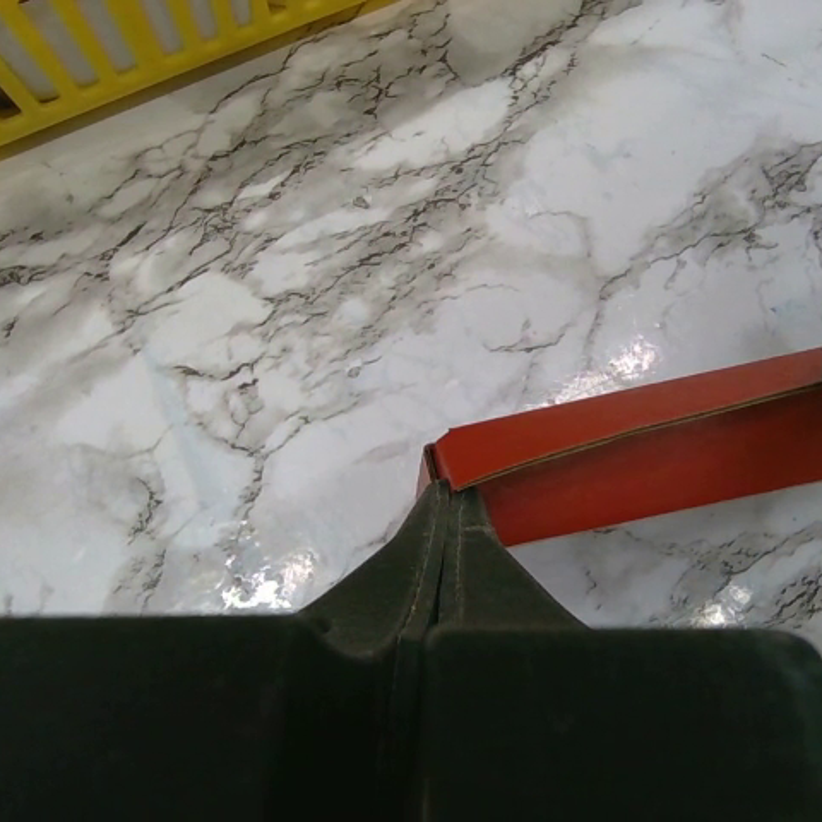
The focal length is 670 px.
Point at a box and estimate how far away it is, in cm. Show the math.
Position in the image: (684, 452)
Edges: (663, 383), (689, 506)
Span in the image = √((689 − 663)² + (506 − 383)²) = 126 px
True span ≈ 3.0 cm
Depth = focal length × true span / span in the image = 670 × 3.0 / 126 = 16.0 cm
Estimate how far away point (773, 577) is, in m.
0.237
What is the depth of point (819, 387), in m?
0.156
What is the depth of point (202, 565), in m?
0.218
